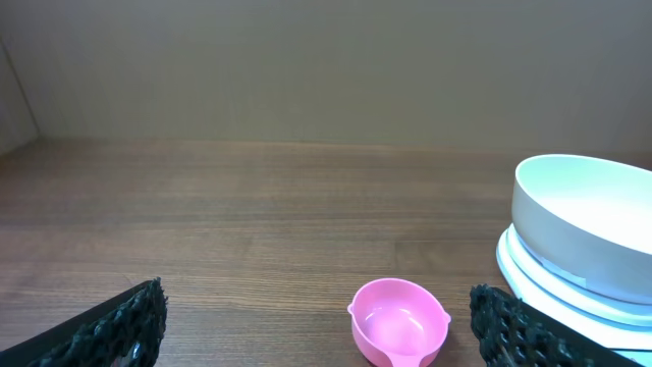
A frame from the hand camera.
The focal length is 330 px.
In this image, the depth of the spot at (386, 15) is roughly 51.5 centimetres.
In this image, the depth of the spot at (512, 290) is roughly 31.2 centimetres.
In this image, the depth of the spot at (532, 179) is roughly 34.3 centimetres.
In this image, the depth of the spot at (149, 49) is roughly 53.9 centimetres.
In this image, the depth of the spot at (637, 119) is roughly 59.8 centimetres.
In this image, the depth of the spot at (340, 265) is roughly 34.6 centimetres.
